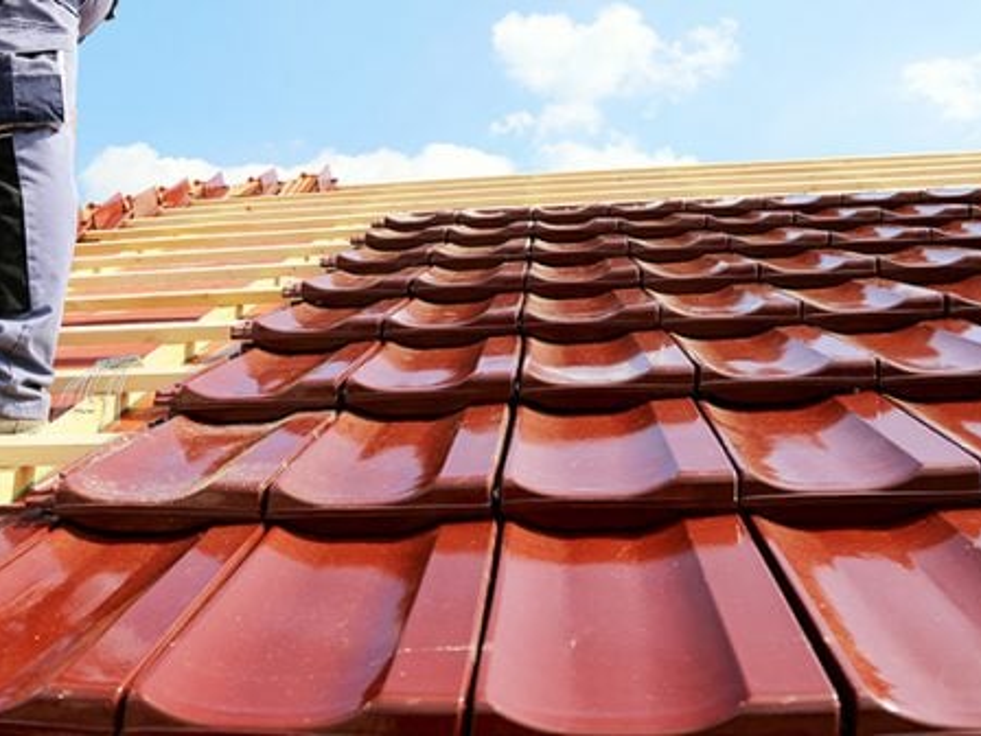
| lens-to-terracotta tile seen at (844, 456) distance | 1.192 metres. |
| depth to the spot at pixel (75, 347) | 2.314 metres. |
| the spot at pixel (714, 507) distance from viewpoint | 1.116 metres. |
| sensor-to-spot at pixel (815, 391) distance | 1.369 metres. |
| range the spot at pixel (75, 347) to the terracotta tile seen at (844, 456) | 1.525 metres. |
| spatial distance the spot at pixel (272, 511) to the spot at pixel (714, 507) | 0.403 metres. |
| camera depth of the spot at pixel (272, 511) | 1.165 metres. |
